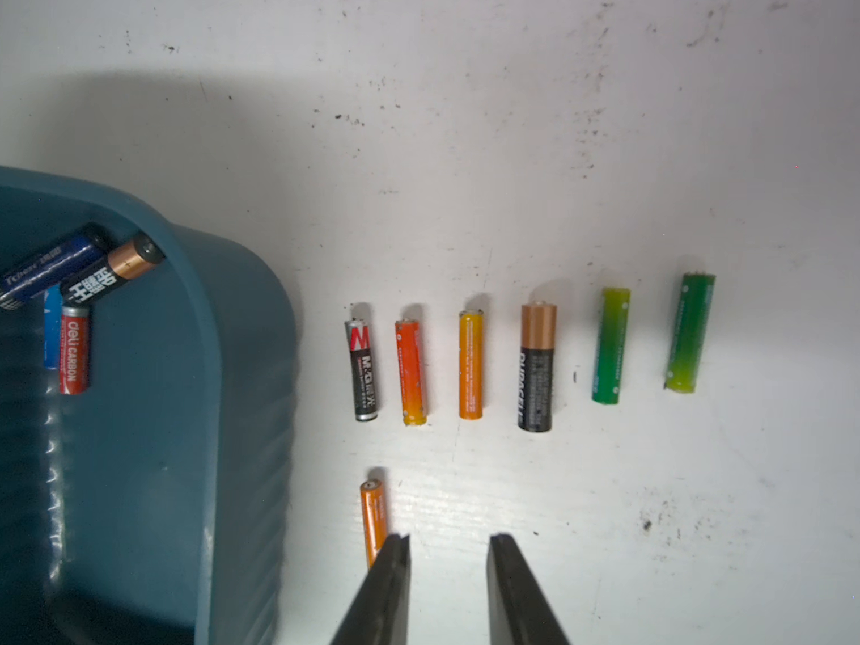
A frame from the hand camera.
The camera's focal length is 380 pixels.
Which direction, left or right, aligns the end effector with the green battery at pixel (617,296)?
From what I can see, right.

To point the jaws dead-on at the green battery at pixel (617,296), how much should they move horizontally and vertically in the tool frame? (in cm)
To center the green battery at pixel (617,296) on the tool axis, the gripper moves 6.8 cm right and 3.6 cm up.

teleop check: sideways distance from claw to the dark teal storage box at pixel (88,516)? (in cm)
Maybe 19.2 cm left.

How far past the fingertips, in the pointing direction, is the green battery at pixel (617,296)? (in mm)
Close to 75 mm.

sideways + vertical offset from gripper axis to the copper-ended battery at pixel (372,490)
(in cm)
Move the gripper 3.0 cm left and 4.6 cm down.

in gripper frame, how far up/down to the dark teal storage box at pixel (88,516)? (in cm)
Move 8.6 cm down.

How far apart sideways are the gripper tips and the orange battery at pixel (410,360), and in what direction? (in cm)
Just about 1.3 cm left.

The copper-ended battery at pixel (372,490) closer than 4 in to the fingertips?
yes

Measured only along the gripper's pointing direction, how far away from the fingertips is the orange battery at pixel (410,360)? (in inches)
The orange battery at pixel (410,360): 3.1 in.

